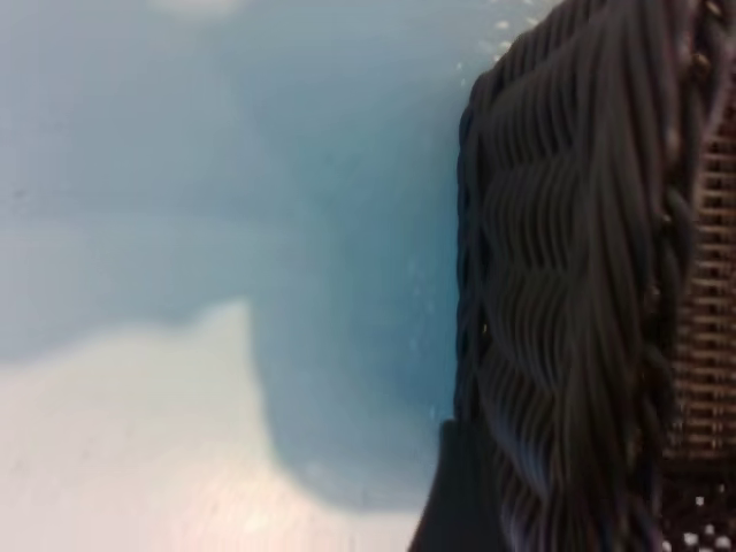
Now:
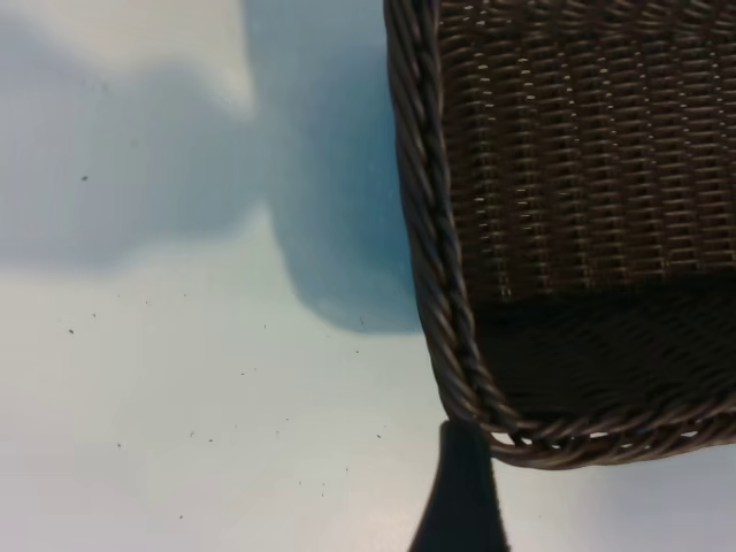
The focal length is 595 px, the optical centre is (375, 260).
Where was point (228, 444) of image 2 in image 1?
out of view
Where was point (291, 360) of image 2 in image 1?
out of view
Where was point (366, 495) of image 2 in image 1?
out of view
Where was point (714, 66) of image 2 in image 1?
out of view
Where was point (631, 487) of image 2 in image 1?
out of view
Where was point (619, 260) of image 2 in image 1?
out of view
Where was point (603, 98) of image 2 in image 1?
out of view
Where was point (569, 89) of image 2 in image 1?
out of view
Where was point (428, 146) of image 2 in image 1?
moved
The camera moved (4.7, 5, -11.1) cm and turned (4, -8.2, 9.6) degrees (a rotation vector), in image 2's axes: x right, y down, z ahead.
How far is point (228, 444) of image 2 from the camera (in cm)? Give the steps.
Match in image 1: out of view, so can't triangulate
Estimated depth ≈ 13.5 cm
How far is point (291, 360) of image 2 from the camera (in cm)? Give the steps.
Match in image 1: out of view, so can't triangulate
Estimated depth ≈ 14.1 cm
